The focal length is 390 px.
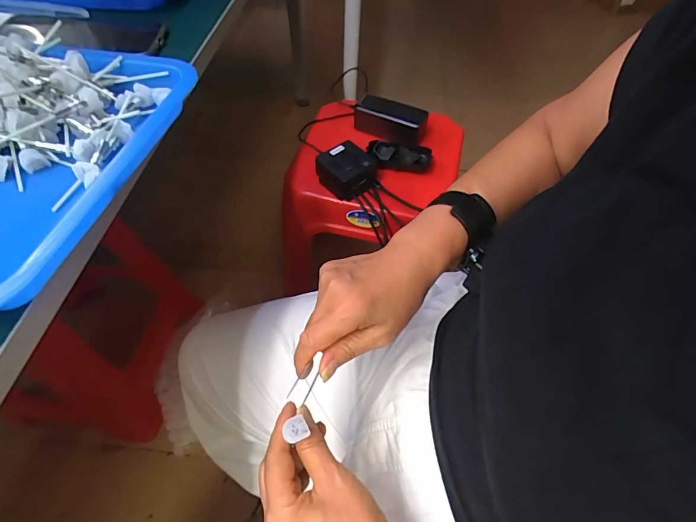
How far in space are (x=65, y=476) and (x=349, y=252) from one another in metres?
0.822

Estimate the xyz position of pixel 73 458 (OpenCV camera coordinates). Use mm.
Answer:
(-590, 425, 838)

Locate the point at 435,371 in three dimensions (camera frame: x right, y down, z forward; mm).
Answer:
(79, 100, 349)

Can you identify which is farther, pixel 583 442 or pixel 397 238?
pixel 397 238

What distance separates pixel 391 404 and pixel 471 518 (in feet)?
0.359

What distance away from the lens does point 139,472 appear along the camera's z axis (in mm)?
827

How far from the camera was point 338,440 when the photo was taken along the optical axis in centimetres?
43.3

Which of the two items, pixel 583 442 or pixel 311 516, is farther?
pixel 311 516

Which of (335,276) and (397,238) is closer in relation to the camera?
(335,276)

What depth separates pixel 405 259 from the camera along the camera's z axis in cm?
32.8

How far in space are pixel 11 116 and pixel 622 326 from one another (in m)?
0.418

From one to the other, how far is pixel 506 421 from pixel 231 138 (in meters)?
1.396

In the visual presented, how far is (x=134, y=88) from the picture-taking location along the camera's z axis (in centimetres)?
33.9

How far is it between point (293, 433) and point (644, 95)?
13.00 inches

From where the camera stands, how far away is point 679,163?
0.719ft

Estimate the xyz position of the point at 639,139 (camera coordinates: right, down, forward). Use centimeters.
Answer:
(19.1, -8.0, 25.5)

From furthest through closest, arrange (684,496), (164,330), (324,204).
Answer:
1. (164,330)
2. (324,204)
3. (684,496)

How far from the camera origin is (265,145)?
1.509 metres

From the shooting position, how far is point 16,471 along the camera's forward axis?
0.794 meters

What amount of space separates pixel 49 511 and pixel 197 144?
1061mm

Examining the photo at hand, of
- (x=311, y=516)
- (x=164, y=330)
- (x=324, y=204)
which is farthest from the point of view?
(x=164, y=330)

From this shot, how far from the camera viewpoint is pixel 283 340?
467 mm

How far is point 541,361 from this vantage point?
221 mm
